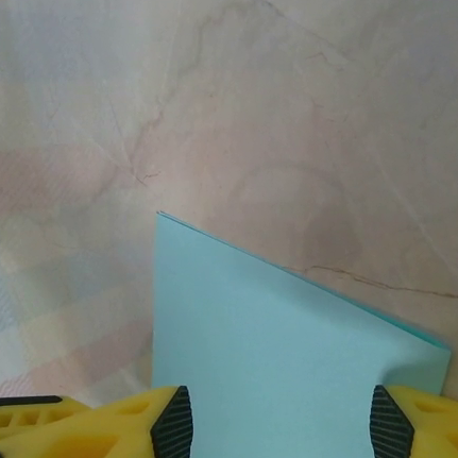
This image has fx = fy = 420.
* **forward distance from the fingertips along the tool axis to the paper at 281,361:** 2.0 cm.
